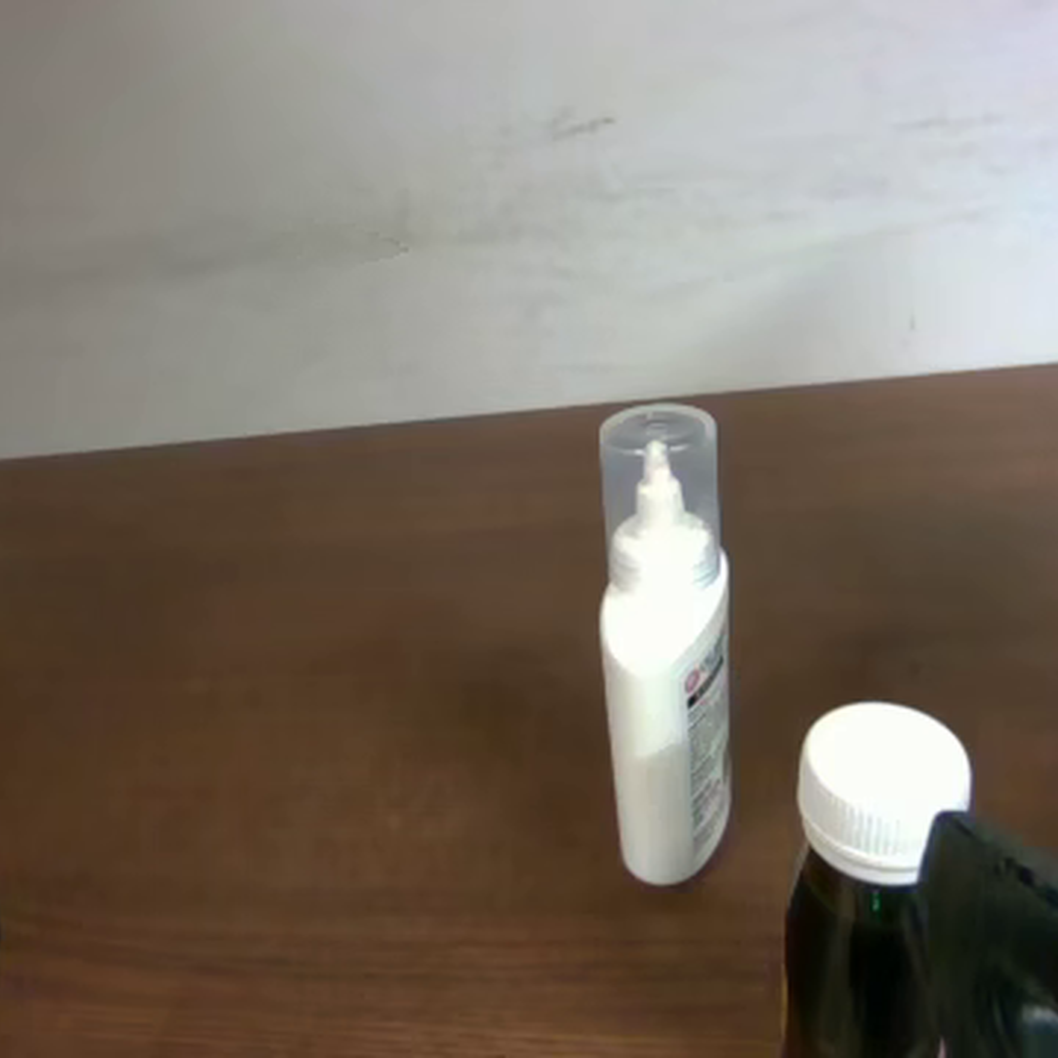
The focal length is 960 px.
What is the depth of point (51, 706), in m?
0.44
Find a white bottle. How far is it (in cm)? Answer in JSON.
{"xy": [665, 601], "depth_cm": 24.5}
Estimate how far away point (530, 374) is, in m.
0.64
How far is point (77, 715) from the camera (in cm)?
42.7
